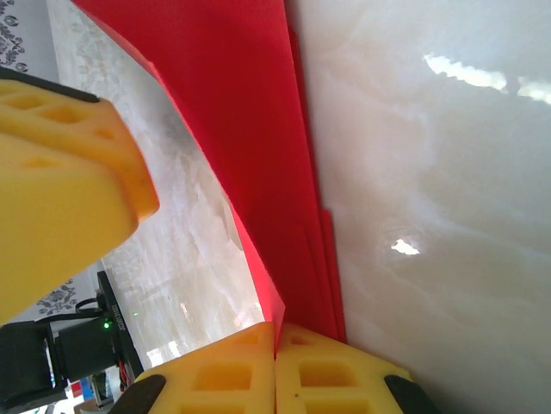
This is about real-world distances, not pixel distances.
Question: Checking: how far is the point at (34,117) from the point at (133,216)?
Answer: around 3.4 centimeters

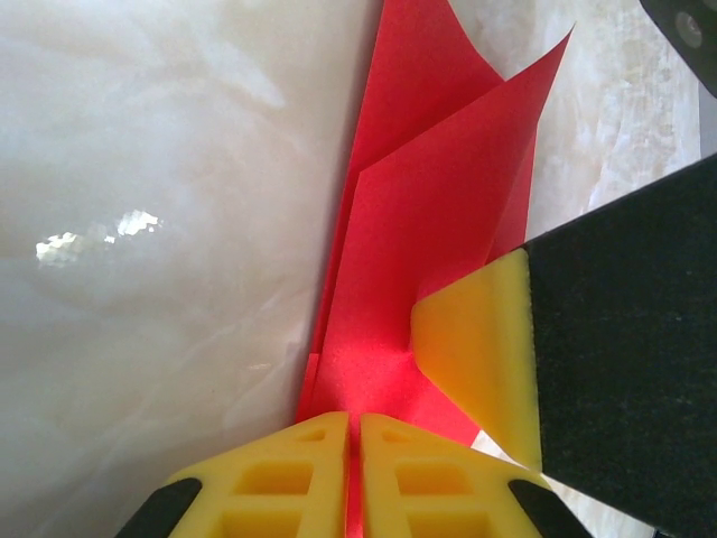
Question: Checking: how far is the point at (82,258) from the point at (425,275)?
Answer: around 8.0 centimeters

